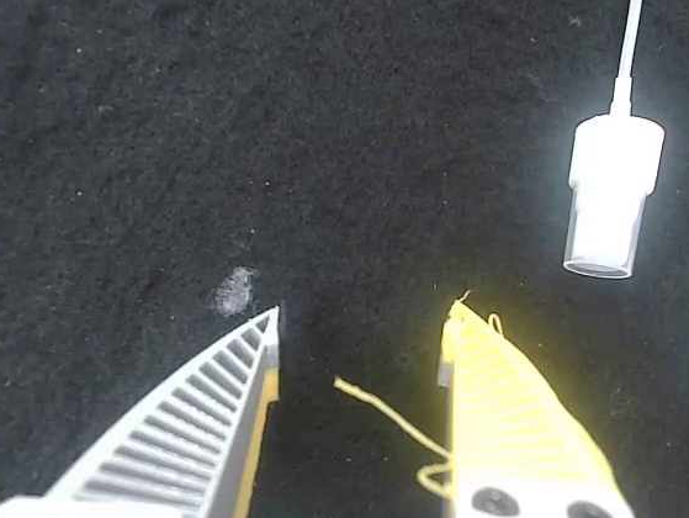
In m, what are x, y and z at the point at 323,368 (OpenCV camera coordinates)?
(-0.005, 0.028, 0.144)

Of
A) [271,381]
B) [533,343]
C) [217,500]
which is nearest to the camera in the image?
[217,500]

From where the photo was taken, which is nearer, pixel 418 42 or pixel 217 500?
pixel 217 500

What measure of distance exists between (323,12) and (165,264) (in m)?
0.083

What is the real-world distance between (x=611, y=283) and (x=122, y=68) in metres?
0.148

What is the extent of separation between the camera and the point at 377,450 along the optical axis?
14.3 centimetres

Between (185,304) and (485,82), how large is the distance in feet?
0.349

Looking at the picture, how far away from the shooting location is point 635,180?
0.152 m

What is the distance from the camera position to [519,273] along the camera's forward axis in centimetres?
15.8

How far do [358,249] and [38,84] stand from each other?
0.091 metres

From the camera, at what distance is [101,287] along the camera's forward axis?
13.7cm

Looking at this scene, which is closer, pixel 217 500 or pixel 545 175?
pixel 217 500

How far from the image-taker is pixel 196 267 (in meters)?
0.142

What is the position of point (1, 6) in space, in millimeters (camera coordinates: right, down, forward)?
(-88, -65, 143)

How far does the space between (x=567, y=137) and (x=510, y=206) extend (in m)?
0.029

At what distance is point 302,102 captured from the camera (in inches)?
6.05

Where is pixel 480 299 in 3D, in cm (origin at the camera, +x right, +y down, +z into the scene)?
(3.7, 1.1, 15.4)

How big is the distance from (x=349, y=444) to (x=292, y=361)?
2.5cm

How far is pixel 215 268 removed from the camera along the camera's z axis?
0.467ft

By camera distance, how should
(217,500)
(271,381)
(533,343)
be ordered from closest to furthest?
(217,500), (271,381), (533,343)

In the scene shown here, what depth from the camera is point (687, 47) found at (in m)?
0.183

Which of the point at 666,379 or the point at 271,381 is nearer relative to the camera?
the point at 271,381

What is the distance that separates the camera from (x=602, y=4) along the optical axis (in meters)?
0.179
